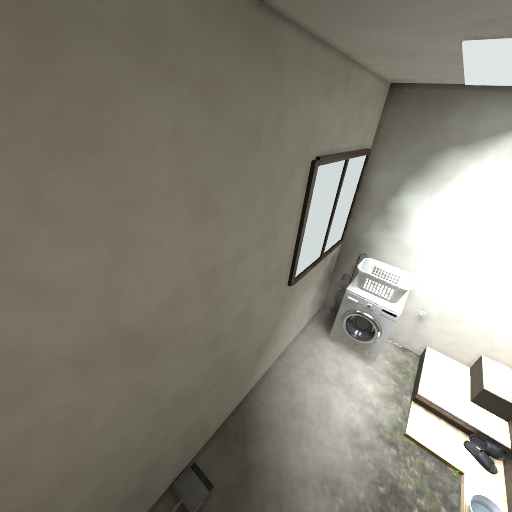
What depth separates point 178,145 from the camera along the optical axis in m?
0.832

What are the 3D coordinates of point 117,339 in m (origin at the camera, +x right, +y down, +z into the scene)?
(-0.549, 0.331, 0.944)

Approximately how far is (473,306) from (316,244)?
1.867 metres

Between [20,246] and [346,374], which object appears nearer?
[20,246]

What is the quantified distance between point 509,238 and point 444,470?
216.5 cm

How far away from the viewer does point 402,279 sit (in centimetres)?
279.1

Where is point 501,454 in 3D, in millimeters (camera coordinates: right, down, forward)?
(2206, 1784, 2143)

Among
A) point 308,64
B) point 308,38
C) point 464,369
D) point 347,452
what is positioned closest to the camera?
point 308,38

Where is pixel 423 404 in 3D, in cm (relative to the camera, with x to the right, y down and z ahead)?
(174.9, 155.0, 249.0)

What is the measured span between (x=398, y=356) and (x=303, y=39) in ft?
11.328

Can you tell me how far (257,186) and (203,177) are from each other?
0.383 m

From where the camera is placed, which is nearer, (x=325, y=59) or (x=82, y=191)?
(x=82, y=191)

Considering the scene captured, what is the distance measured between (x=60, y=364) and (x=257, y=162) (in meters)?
1.141

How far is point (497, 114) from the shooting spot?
1.978 meters

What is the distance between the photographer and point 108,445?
113.9 centimetres

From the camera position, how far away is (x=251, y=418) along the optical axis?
91.58 inches

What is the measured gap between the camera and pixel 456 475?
207.1 cm

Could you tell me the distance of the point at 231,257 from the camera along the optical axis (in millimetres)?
1342

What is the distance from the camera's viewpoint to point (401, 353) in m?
3.138

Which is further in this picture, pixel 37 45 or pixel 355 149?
pixel 355 149

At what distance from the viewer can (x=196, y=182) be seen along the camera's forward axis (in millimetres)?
954

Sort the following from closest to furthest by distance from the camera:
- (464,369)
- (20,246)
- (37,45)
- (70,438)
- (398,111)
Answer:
(37,45) < (20,246) < (70,438) < (398,111) < (464,369)

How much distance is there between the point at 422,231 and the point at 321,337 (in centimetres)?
178.3
